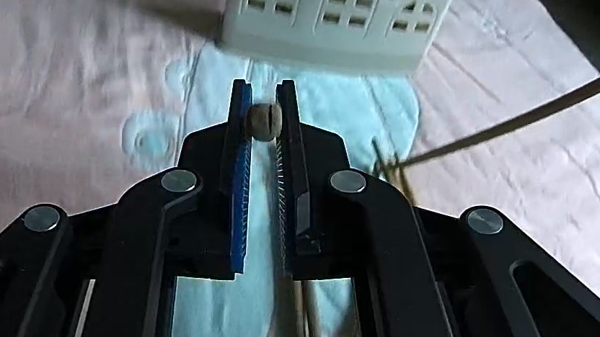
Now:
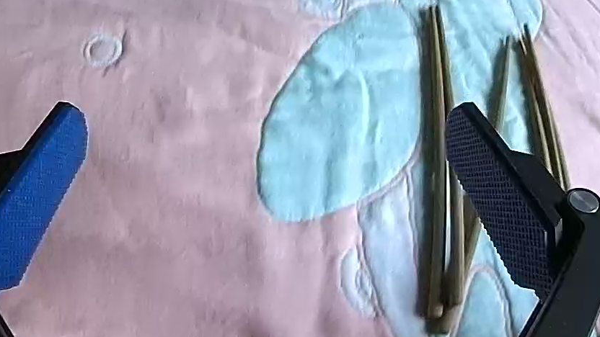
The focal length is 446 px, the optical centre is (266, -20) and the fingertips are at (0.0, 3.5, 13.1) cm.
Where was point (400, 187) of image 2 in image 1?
out of view
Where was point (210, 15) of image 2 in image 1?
[26, 189]
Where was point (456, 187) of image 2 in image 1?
out of view
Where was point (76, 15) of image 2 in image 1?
out of view
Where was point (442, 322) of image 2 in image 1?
out of view
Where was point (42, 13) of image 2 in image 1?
out of view
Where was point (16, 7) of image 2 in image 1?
out of view
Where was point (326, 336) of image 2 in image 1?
out of view
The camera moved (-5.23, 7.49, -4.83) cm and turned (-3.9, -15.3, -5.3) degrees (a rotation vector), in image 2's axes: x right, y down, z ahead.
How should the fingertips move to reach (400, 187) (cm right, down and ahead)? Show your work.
Same point in image 1: out of view, so can't triangulate
Depth by eye ≈ 21.8 cm
Right of the camera ≈ 7.4 cm
Down from the camera ≈ 11.4 cm
Offset = (right, down, depth) - fingertips = (7.4, 11.4, 21.8) - (0.0, 3.5, 13.1) = (7.4, 7.9, 8.7) cm
Between the fingers? no
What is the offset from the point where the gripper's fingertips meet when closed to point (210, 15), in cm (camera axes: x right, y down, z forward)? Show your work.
Same point in image 1: (26, 189)
Lens distortion: too large to triangulate
Depth by eye ≈ 30.9 cm
Right of the camera = (x - centre x) * depth / focal length = (210 - 266) * 30.9 / 446 = -3.9 cm
Down from the camera = (y - centre y) * depth / focal length = (15 - (-20)) * 30.9 / 446 = 2.4 cm
Offset = (right, down, depth) - fingertips = (-3.9, 2.4, 30.9) - (0.0, 3.5, 13.1) = (-3.9, -1.1, 17.8) cm
Between the fingers? no
